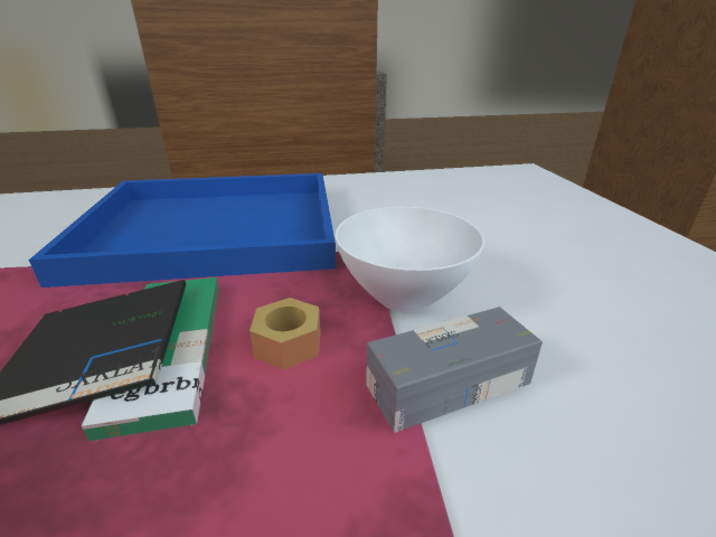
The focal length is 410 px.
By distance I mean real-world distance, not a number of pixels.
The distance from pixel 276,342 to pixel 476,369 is 10.6 cm.
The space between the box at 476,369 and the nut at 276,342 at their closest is 3.7 cm.
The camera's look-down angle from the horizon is 30 degrees.
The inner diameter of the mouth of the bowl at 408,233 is 9.5 cm.
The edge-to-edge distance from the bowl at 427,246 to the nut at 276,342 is 3.1 cm.
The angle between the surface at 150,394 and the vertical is 90 degrees.
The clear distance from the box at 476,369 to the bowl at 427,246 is 2.4 cm.
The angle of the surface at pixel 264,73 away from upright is 0 degrees.
